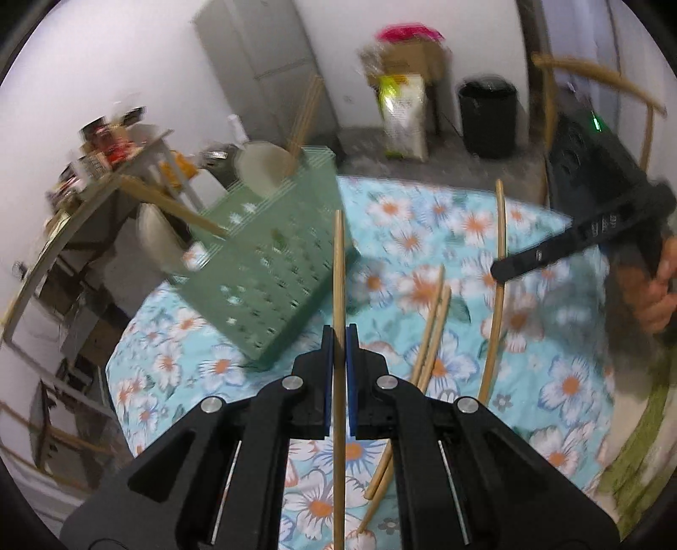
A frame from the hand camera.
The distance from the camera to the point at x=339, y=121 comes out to 87.3 inches.
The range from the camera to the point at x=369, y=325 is 9.5 inches.
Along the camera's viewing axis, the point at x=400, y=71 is 48.0 inches out.
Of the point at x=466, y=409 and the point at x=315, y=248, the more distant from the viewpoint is the point at x=315, y=248.
